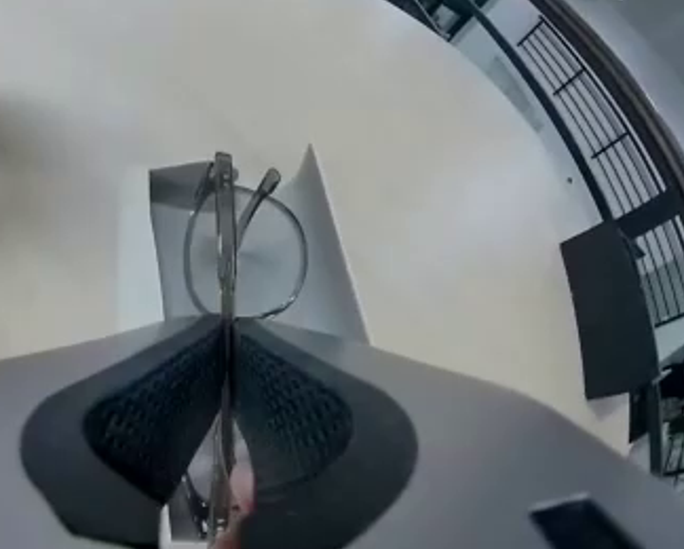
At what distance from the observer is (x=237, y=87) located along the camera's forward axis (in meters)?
0.185

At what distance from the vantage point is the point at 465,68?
0.473 m

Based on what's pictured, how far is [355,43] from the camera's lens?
301 mm

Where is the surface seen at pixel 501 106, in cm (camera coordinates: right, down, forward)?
(28.4, -25.6, 49.5)

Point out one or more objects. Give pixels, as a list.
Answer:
- case (336, 269)
- thin metal-framed glasses (224, 201)

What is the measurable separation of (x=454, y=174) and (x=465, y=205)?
0.114 feet

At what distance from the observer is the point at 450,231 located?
0.894 feet

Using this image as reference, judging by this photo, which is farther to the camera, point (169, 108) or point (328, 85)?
point (328, 85)

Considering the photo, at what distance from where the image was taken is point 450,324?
0.782ft

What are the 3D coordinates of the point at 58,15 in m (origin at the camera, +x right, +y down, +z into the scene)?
(-0.184, -0.166, 0.109)

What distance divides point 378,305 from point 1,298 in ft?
0.630

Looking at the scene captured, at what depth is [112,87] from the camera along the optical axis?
5.09 inches

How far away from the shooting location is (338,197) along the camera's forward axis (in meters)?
0.208

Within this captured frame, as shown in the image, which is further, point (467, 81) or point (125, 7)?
point (467, 81)

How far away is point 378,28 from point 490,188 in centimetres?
24.9

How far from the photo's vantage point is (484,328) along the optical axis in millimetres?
262

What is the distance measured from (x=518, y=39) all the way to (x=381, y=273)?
288.33 inches
